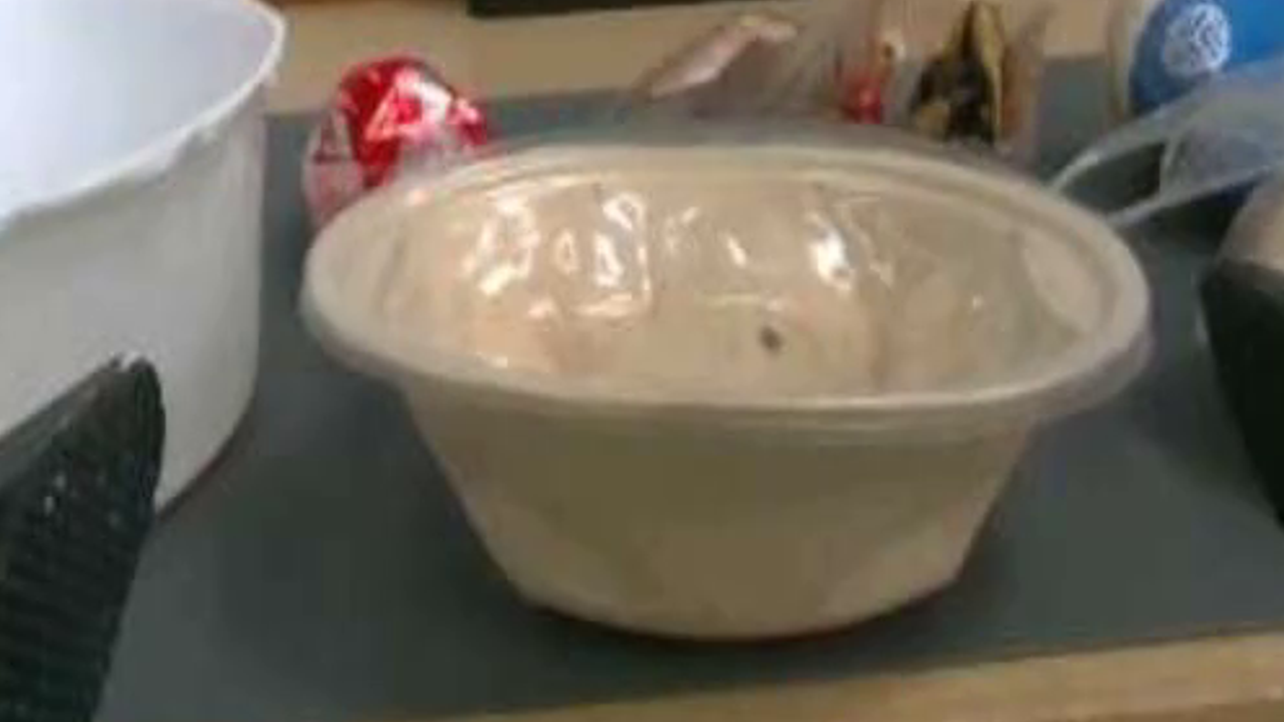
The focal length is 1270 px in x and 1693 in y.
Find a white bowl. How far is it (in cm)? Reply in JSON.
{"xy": [902, 327], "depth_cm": 35.8}
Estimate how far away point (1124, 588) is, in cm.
32.1
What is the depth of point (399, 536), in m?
0.35
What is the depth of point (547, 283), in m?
0.37
